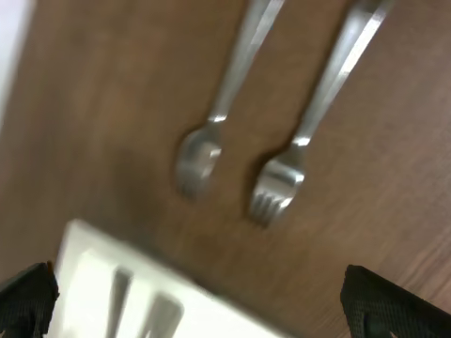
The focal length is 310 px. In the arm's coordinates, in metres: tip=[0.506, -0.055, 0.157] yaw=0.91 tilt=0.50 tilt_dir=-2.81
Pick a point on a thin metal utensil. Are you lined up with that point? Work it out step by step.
Thin metal utensil: at (280, 179)
Spot straight below the gripper: (280, 183)
Gap right in the picture ≈ 0.000 m
Gap up in the picture ≈ 0.003 m
Picture right, in the arm's axes = (cos(yaw), sin(yaw)) = (cos(0.91), sin(0.91)) = (0.614, 0.790)
Picture up, in the arm's axes = (-sin(yaw), cos(yaw)) = (-0.790, 0.614)
Move = gap right × picture right + gap up × picture up = 0.000 × (0.614, 0.790) + 0.003 × (-0.790, 0.614) = (-0.002, 0.002) m
New position = tip + move = (0.506, -0.055) + (-0.002, 0.002) = (0.504, -0.053) m
Distance to move = √((-0.002)² + 0.002²) = 0.003 m
Lined up (within 0.02 m)? 0.003 < 0.02, so yes
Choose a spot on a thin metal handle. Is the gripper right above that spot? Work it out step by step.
Thin metal handle: at (230, 84)
Spot straight below the gripper: (280, 183)
Gap right in the picture ≈ -0.041 m
Gap up in the picture ≈ 0.075 m
Picture right, in the arm's axes = (cos(yaw), sin(yaw)) = (cos(0.91), sin(0.91)) = (0.614, 0.790)
Picture up, in the arm's axes = (-sin(yaw), cos(yaw)) = (-0.790, 0.614)
Move = gap right × picture right + gap up × picture up = -0.041 × (0.614, 0.790) + 0.075 × (-0.790, 0.614) = (-0.084, 0.014) m
New position = tip + move = (0.506, -0.055) + (-0.084, 0.014) = (0.422, -0.041) m
Distance to move = √((-0.084)² + 0.014²) = 0.085 m
Lined up (within 0.02 m)? 0.085 ≥ 0.02, so no
